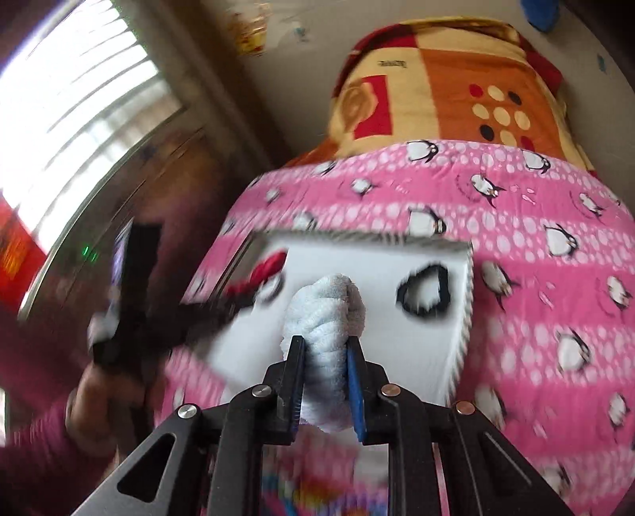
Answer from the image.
Q1. How far is the point at (511, 160) from me, looking through this camera, in meters? Round it.
A1. 0.25

Q2. How far is the pale fluffy scrunchie at pixel (326, 310) from me, looking through this camera, in meters? Round it.
A2. 0.12

Q3. How far is the point at (341, 369) from me, looking through this camera, in meters? Round it.
A3. 0.10

Q4. How far is the point at (244, 250) from me, looking through this camera, in meters? Round it.
A4. 0.38

